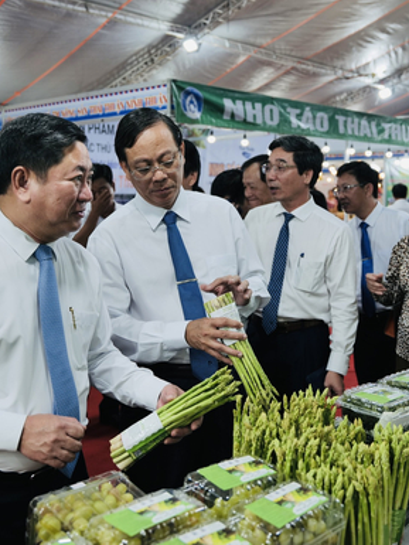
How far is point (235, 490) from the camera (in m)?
1.191
